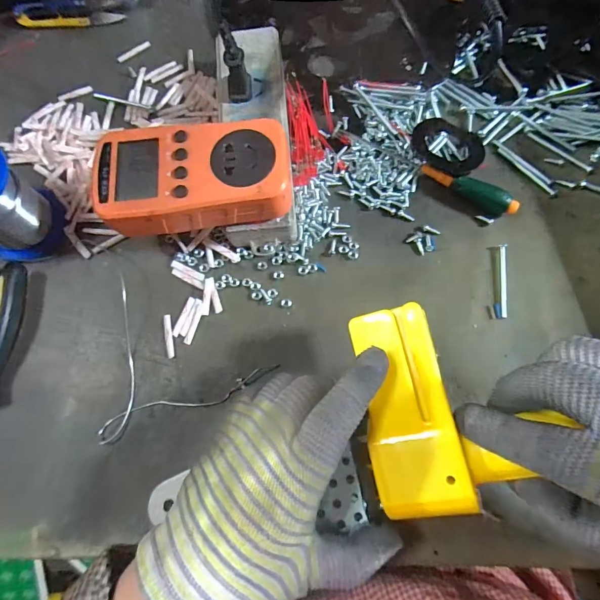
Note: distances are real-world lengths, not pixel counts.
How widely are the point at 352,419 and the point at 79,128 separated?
1.049ft

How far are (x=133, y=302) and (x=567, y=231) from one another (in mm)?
337

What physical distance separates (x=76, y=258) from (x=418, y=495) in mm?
285

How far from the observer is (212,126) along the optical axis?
23.9 centimetres

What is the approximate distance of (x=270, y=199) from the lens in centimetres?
22.9

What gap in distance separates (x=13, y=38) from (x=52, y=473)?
1.257 ft

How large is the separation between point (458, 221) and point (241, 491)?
0.244 meters

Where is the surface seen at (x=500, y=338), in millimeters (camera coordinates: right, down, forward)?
(143, 28, 266)

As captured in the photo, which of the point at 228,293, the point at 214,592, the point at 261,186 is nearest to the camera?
the point at 214,592

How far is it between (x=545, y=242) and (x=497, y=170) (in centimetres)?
6.9

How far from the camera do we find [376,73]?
12.58 inches

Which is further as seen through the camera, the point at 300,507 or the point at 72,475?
the point at 72,475

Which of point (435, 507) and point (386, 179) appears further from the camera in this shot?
point (386, 179)

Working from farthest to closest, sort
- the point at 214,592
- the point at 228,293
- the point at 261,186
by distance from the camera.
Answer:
the point at 228,293
the point at 261,186
the point at 214,592

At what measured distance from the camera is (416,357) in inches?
7.88

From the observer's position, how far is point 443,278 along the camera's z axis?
28.3 centimetres

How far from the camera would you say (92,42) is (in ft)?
1.119

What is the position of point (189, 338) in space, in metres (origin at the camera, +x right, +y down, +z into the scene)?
(-0.080, 0.028, 0.272)

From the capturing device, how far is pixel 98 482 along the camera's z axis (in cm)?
24.6

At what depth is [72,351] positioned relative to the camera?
0.269 m

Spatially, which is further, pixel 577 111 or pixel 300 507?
pixel 577 111

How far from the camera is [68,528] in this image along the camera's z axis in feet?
0.779

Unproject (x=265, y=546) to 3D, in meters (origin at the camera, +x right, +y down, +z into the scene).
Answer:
(-0.016, 0.110, 0.167)
